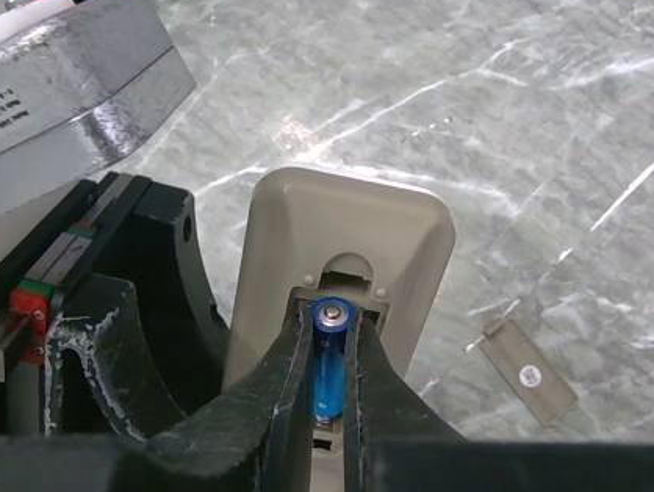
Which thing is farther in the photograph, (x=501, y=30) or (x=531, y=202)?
(x=501, y=30)

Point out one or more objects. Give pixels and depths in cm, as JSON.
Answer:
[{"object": "blue battery", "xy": [330, 370], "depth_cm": 13.3}, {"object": "remote control", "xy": [346, 218], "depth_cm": 13.7}]

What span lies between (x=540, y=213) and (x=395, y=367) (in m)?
0.212

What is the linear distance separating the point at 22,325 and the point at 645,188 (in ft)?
1.041

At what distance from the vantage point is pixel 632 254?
1.070ft

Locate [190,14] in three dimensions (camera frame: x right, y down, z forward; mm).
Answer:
(-87, -147, 396)

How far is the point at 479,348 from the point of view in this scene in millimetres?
328

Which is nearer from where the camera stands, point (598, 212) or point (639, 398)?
point (639, 398)

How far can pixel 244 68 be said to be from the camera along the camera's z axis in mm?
383

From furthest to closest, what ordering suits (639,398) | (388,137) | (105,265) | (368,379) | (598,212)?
(388,137), (598,212), (639,398), (105,265), (368,379)

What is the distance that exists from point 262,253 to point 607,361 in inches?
9.73

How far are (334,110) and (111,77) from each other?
0.275 meters

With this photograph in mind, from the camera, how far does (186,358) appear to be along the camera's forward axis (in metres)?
0.185

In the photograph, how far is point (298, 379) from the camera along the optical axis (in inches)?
3.97

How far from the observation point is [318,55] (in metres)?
0.377

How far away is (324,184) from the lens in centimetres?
13.7

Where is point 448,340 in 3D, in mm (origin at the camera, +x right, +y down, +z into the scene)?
(66, 52, 332)

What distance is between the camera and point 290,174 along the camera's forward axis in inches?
5.40
